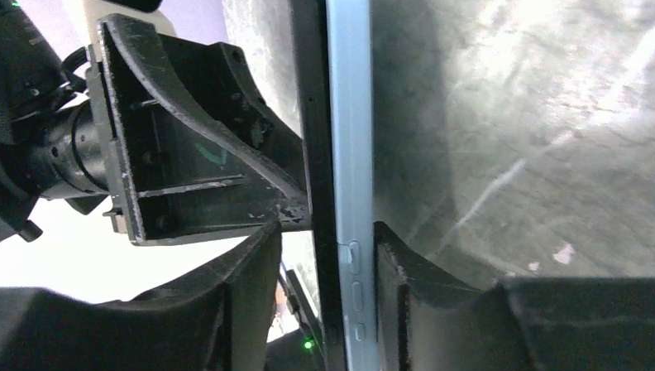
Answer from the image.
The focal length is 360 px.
Judging by eye, point x=282, y=164 is 19 cm from the camera.
Depth-wise, of point x=107, y=132 and point x=497, y=147, the nearer is point x=497, y=147.
The camera is separated from point x=225, y=303 by 7 cm.
Of point x=231, y=67 and point x=436, y=126, the one sitting further away is point x=231, y=67.
In this image, the depth of point x=286, y=145 is roughly 20 cm.
The actual distance between point x=497, y=147 and point x=107, y=132 is close to 16 cm.
As the crow flies, point x=231, y=67 to point x=286, y=145 is 6 cm.
